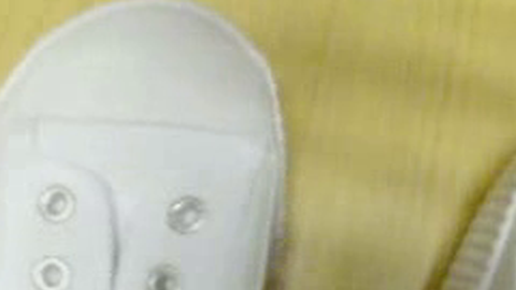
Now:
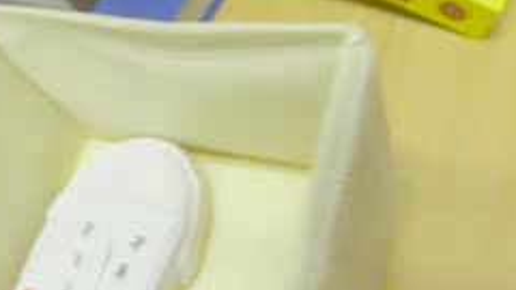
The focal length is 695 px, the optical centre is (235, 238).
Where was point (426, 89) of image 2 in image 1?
out of view
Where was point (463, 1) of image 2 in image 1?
out of view
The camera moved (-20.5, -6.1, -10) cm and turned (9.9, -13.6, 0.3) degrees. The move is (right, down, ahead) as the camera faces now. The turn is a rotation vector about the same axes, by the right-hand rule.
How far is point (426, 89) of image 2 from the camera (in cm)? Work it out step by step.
Match in image 1: out of view, so can't triangulate
Estimated depth ≈ 40.5 cm
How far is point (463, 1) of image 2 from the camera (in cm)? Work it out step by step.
Match in image 1: out of view, so can't triangulate
Estimated depth ≈ 37.9 cm
